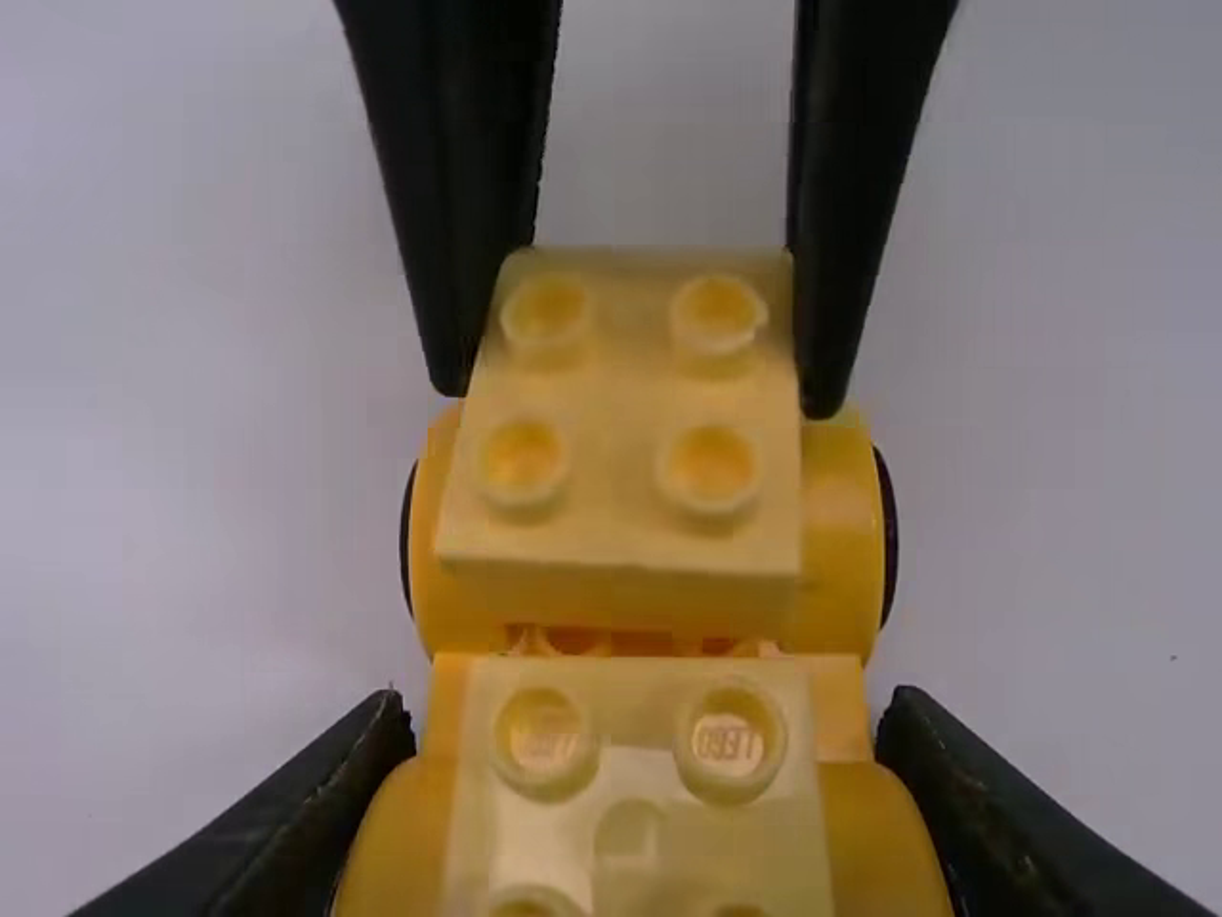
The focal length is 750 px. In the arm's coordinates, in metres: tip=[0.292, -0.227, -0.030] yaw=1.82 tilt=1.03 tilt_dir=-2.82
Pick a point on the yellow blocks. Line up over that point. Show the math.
Yellow blocks: at (619, 516)
Spot straight below the gripper: (631, 736)
Offset right in the image ≈ 0.005 m
Offset up in the image ≈ 0.009 m
Image right, in the arm's axes = (cos(yaw), sin(yaw)) = (cos(1.82), sin(1.82)) = (-0.247, 0.969)
Image up, in the arm's axes = (-sin(yaw), cos(yaw)) = (-0.969, -0.247)
Move = offset right × image right + offset up × image up = 0.005 × (-0.247, 0.969) + 0.009 × (-0.969, -0.247) = (-0.010, 0.003) m
New position = tip + move = (0.292, -0.227) + (-0.010, 0.003) = (0.282, -0.224) m
Distance to move = √((-0.010)² + 0.003²) = 0.010 m
Lined up before the move (within 0.02 m)? 0.010 < 0.02, so yes
